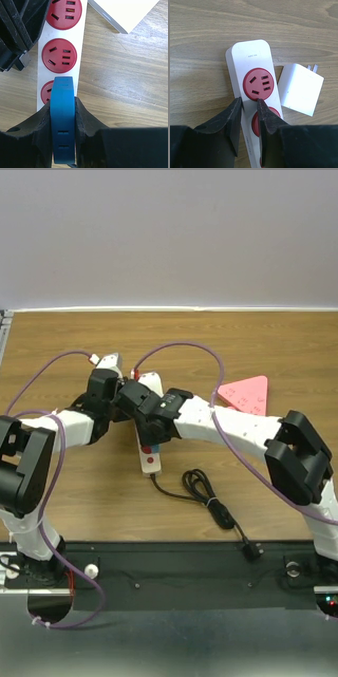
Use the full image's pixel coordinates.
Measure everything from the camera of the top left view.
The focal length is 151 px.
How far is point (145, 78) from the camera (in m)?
0.192
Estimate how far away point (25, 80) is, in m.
0.197
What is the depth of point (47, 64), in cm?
15.6
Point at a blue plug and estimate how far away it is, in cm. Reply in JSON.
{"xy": [62, 121], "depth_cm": 10.3}
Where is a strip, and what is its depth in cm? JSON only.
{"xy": [79, 43], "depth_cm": 15.1}
